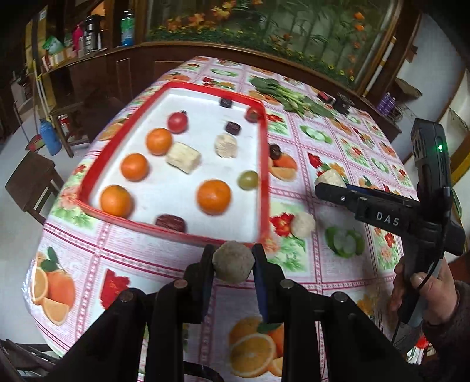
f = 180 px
Suppose someone insists the green fruit at pixel (248, 179) is not closer to the camera than the round brownish-grey fruit at pixel (233, 261). Are they right or wrong?
right
With y measured downward from the top of the image, whose center has the lower y number, the green fruit at pixel (248, 179) or the round brownish-grey fruit at pixel (233, 261)?
the green fruit
Suppose someone stood far beyond both objects, looking straight back toward the camera. Which would be farther from them, the round brownish-grey fruit at pixel (233, 261) or the pale round fruit at pixel (303, 225)?
the round brownish-grey fruit
